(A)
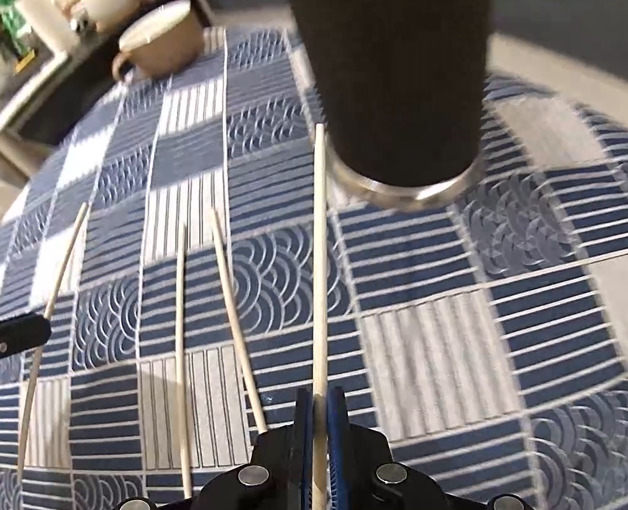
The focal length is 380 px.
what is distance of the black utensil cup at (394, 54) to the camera 6.1 inches.
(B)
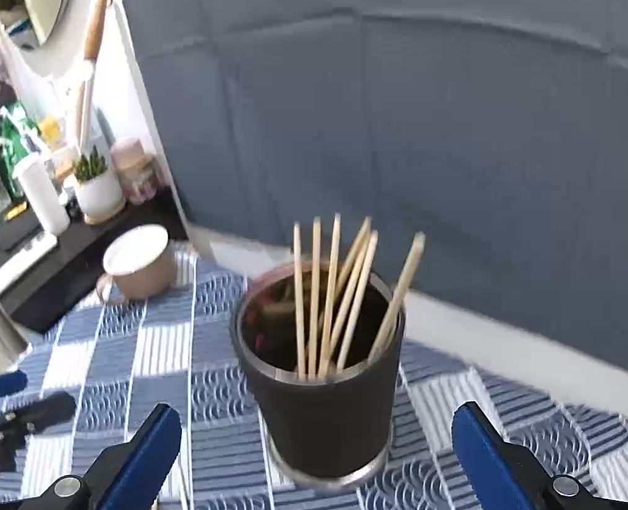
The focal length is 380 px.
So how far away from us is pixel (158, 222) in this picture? 24.9 inches.
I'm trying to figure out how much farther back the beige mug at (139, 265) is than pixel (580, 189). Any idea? 7.7 inches.
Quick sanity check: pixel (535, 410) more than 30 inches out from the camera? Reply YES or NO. NO.
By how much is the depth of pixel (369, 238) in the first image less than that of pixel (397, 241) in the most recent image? 7.3 inches.
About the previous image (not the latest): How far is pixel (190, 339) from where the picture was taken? 9.1 inches.
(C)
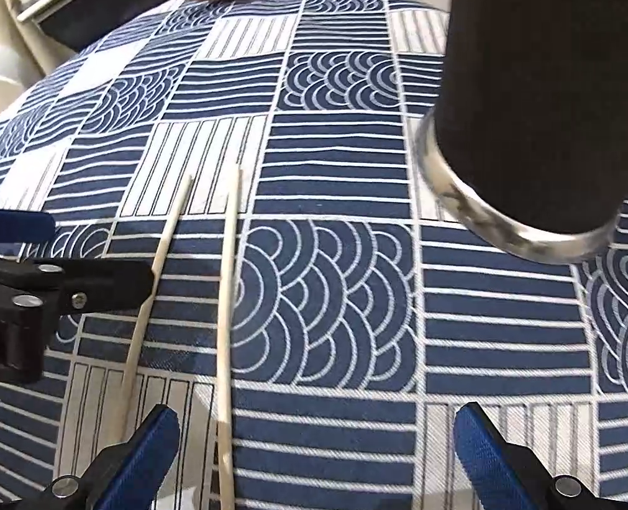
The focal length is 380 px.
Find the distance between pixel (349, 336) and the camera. 5.5 inches.
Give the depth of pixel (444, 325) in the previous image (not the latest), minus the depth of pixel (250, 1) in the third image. 4.5 inches.
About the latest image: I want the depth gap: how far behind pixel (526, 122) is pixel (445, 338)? 0.9 inches.
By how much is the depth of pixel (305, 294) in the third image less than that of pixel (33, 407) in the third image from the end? 3.4 inches.
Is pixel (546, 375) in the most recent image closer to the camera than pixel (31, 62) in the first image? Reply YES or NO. YES.
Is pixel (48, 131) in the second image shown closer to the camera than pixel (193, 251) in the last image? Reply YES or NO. NO.
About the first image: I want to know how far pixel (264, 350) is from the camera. 8.5 inches.
